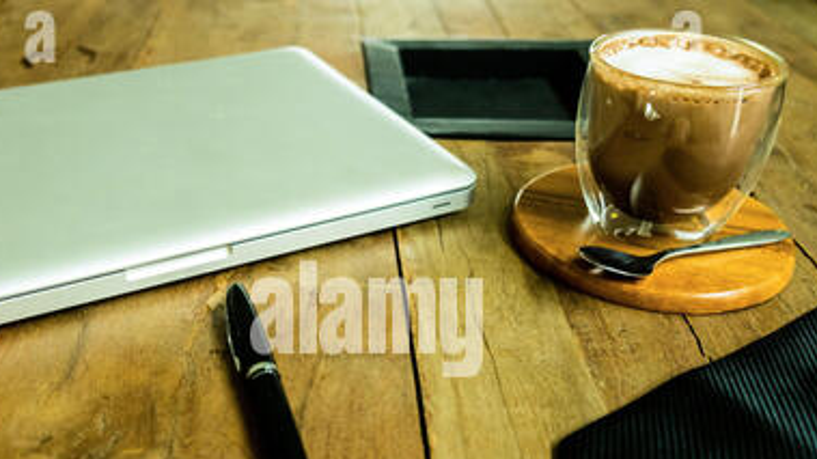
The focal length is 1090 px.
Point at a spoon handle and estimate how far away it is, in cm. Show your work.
Position in the image: (727, 244)
Endpoints: (660, 255), (790, 233)
Apparent size = √((790 - 660)² + (255 - 233)²) = 132 px
Real size ≈ 6.0 cm
Depth = focal length · real size / apparent size = 1090 · 6.0 / 132 = 49.5 cm
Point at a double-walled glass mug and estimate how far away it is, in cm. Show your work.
Position in the image: (675, 130)
Endpoints: (600, 225), (746, 42)
Apparent size = √((746 - 600)² + (225 - 42)²) = 234 px
Real size ≈ 10.2 cm
Depth = focal length · real size / apparent size = 1090 · 10.2 / 234 = 47.5 cm
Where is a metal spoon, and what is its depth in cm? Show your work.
Position in the image: (684, 251)
Endpoints: (591, 263), (790, 235)
Apparent size = √((790 - 591)² + (263 - 235)²) = 201 px
Real size ≈ 8.8 cm
Depth = focal length · real size / apparent size = 1090 · 8.8 / 201 = 47.7 cm
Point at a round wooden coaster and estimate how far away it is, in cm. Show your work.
Position in the image: (673, 279)
Endpoints: (511, 225), (785, 285)
Apparent size = √((785 - 511)² + (285 - 225)²) = 280 px
Real size ≈ 12.5 cm
Depth = focal length · real size / apparent size = 1090 · 12.5 / 280 = 48.7 cm
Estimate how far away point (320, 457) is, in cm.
40.1
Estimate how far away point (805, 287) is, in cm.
49.5
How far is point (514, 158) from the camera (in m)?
0.599
